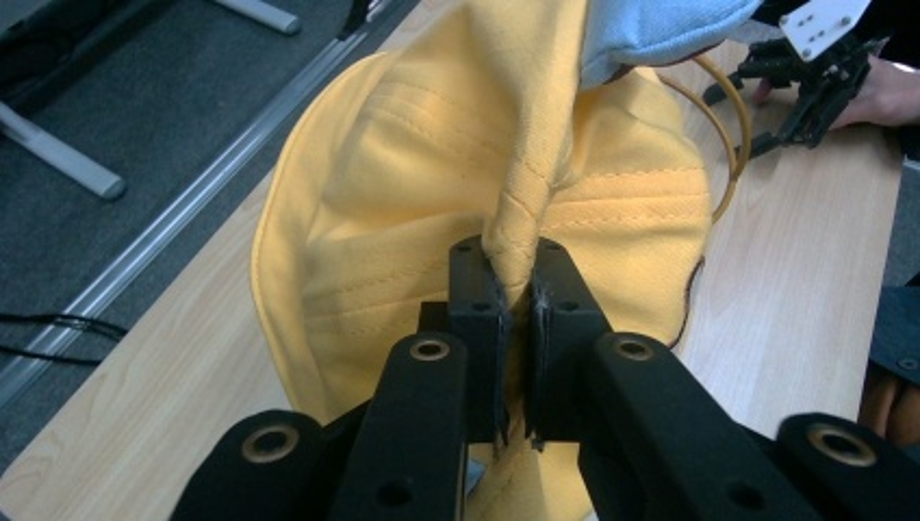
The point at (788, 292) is zero centimetres above the table.
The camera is forty-one centimetres above the table.
